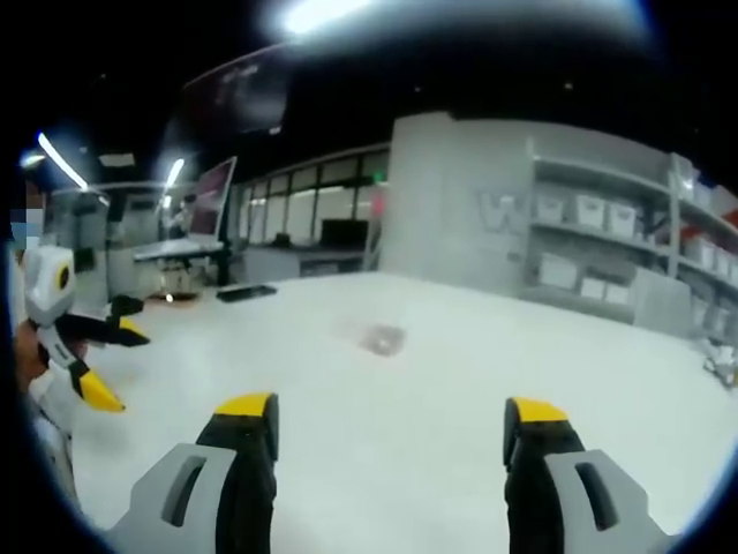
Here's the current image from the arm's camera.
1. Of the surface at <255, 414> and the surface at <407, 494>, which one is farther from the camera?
The farther one is the surface at <407, 494>.
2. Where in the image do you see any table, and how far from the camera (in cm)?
<461, 381>, 30cm
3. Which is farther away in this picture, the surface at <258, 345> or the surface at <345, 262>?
The surface at <345, 262> is deeper.
